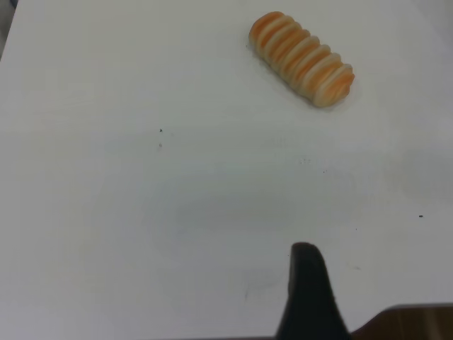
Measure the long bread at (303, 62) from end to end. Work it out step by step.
Physical size ≈ 14.7 cm
Edges: (254, 22), (345, 96)
Size in pixels = √((345 − 254)² + (96 − 22)²) = 117 px
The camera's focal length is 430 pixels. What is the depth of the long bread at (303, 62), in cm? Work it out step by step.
Depth = focal length × physical size / size in pixels = 430 × 14.7 / 117 = 54.0 cm
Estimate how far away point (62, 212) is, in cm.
45.9
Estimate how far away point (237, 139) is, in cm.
49.7
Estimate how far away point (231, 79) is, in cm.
53.5
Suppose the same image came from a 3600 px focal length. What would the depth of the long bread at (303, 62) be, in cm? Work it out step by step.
Depth = focal length × physical size / size in pixels = 3600 × 14.7 / 117 = 452.3 cm
